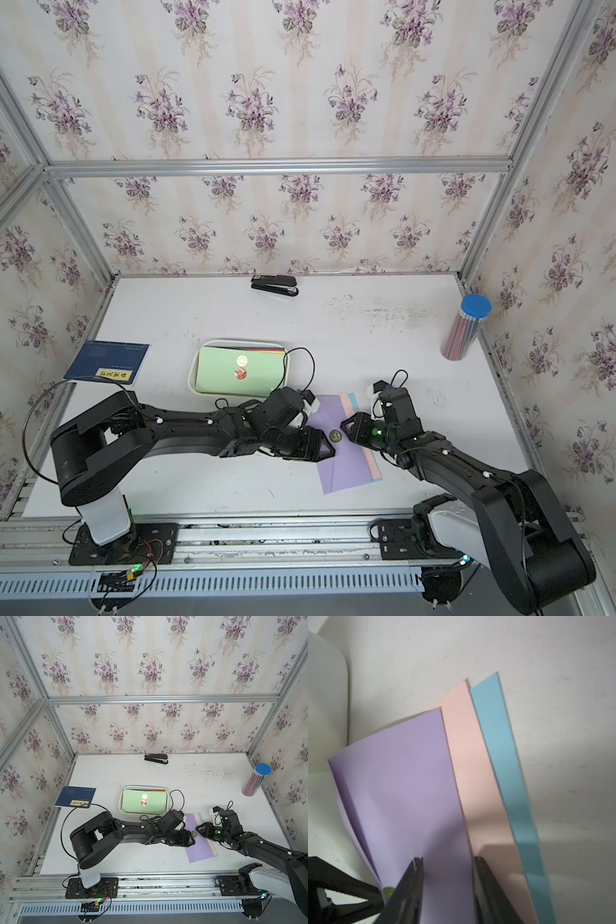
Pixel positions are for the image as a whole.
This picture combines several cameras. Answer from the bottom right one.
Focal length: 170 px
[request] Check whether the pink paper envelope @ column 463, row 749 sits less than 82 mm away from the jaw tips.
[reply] Yes
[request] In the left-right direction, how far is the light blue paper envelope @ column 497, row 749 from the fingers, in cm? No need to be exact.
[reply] 3 cm to the right, approximately.
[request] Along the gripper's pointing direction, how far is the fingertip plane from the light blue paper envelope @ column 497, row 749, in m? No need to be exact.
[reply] 0.02 m or so.
